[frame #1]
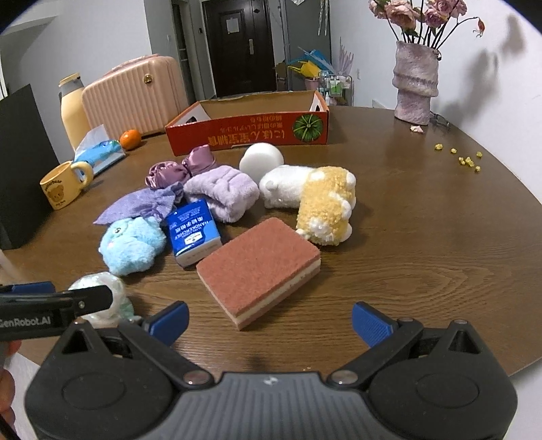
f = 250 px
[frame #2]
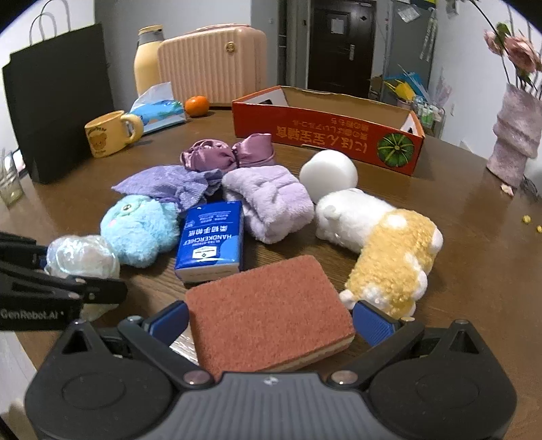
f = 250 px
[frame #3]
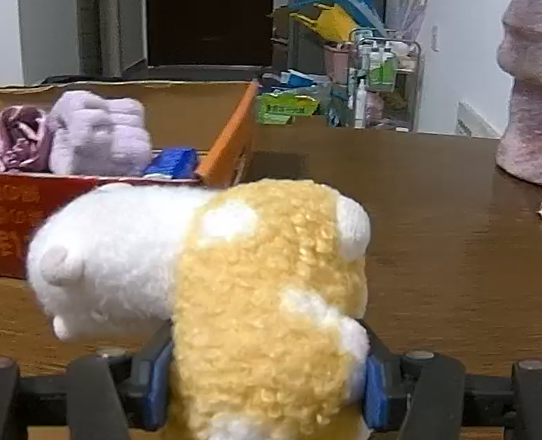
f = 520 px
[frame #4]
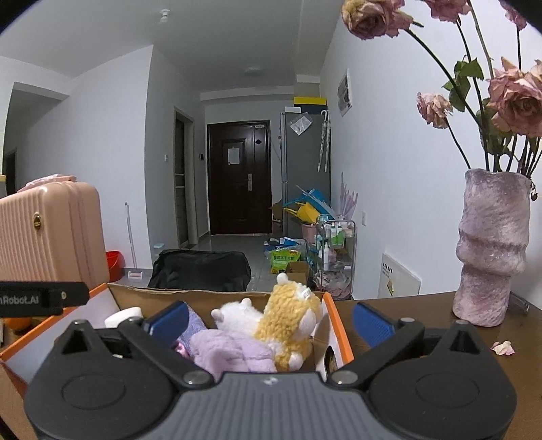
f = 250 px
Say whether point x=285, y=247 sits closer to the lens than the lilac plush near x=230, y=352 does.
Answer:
no
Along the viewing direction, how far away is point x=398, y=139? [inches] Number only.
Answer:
40.4
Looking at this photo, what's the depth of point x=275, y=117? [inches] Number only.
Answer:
165.7
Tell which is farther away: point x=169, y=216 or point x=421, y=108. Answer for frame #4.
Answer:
point x=169, y=216
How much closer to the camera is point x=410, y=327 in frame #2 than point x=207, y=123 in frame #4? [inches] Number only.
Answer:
164.2
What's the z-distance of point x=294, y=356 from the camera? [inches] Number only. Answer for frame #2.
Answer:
4.7
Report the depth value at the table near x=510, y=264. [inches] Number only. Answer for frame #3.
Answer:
12.6
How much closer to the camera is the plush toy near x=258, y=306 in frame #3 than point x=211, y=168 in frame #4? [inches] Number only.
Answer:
172.6
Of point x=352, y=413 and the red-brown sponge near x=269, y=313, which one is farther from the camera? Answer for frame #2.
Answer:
red-brown sponge near x=269, y=313
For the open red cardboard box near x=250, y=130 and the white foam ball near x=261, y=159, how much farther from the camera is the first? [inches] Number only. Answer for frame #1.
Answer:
4.7
